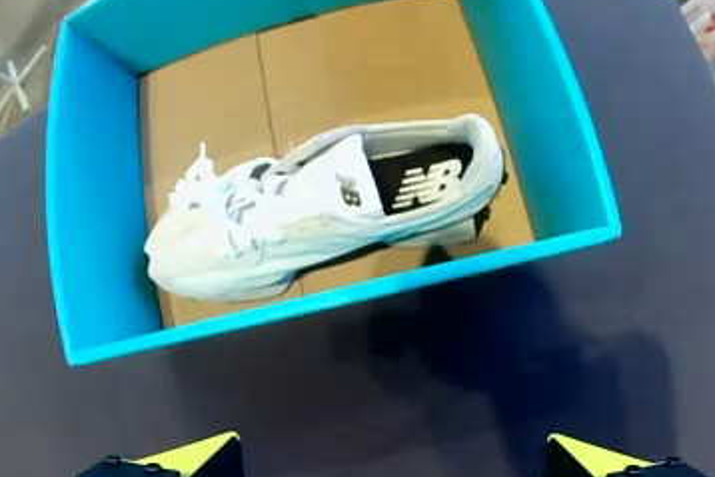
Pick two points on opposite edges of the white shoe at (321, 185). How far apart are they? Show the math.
True span ~ 8.6 cm
Edges: (313, 137), (334, 263)
Apparent span = sqrt((334 - 313)**2 + (263 - 137)**2) = 128 px
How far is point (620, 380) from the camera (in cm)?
36.3
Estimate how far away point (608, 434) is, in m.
0.363
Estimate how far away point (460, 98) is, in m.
0.360
